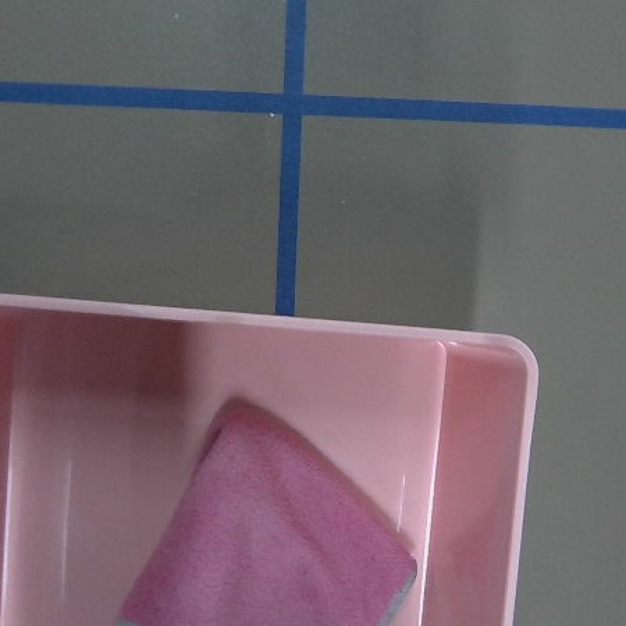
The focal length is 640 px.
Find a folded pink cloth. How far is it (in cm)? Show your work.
Pixel: (263, 551)
Endpoints: (174, 515), (389, 623)
Span in the image = √((389 - 174)² + (623 - 515)²) = 241 px
Physical span ≈ 12.5 cm
Distance = focal length × physical span / span in the image = 640 × 12.5 / 241 = 33.2 cm
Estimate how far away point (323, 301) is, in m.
0.34
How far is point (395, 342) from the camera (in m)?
0.34
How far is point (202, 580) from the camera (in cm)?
29.5
